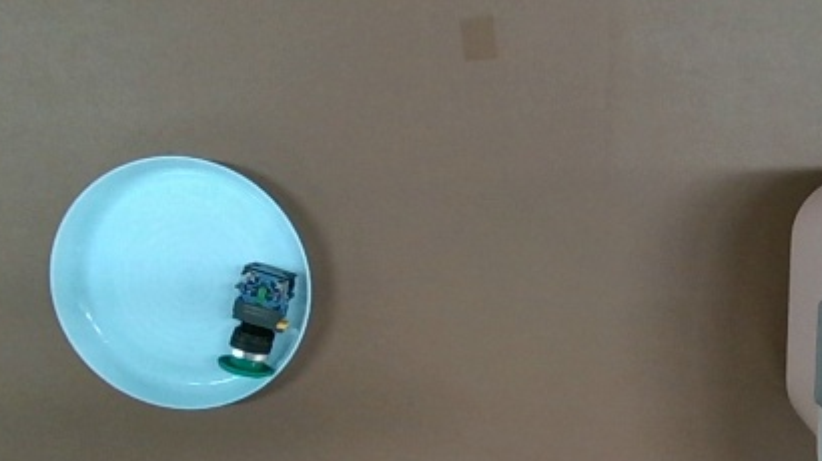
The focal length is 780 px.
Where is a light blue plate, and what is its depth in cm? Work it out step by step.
Location: (157, 241)
Edges: (51, 282), (309, 282)
Size in the image = 309 - 51 = 258 px
Actual size: about 18.4 cm
Depth = focal length * actual size / size in the image = 780 * 18.4 / 258 = 55.6 cm
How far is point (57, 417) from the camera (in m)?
0.59
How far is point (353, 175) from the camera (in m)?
0.57
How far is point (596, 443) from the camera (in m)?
0.61
